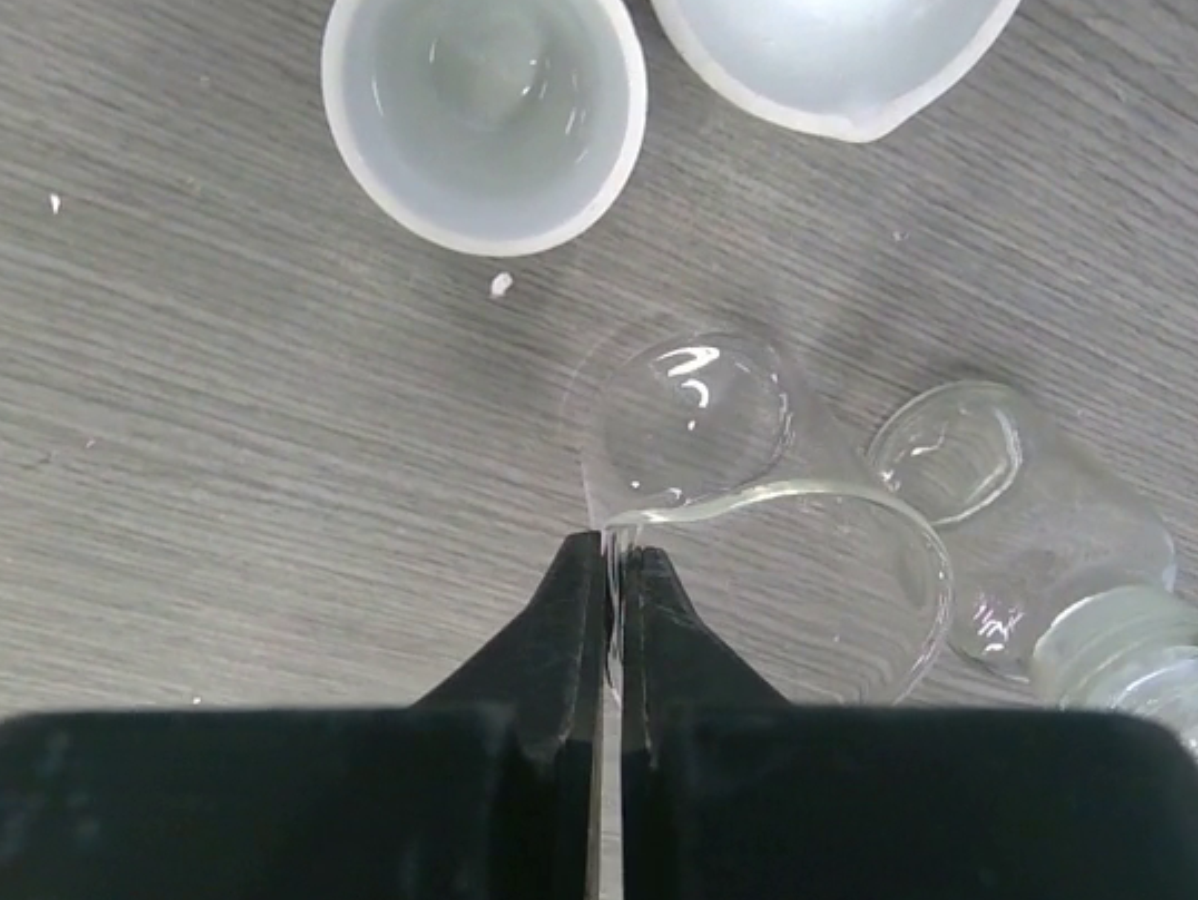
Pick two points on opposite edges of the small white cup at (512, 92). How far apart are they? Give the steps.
Real size ≈ 4.5 cm
Edge pixels: (323, 92), (646, 92)
Size in the image = 646 - 323 = 323 px
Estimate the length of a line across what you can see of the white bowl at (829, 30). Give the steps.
Real size ≈ 5.4 cm
Edge pixels: (669, 35), (996, 35)
Size in the image = 996 - 669 = 327 px
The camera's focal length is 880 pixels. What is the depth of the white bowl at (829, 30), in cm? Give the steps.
Depth = focal length × real size / size in the image = 880 × 5.4 / 327 = 14.5 cm
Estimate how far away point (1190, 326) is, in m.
0.201
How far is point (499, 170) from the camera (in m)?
0.140
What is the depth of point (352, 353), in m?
0.177
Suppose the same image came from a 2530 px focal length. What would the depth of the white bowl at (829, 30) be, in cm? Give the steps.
Depth = focal length × real size / size in the image = 2530 × 5.4 / 327 = 41.8 cm
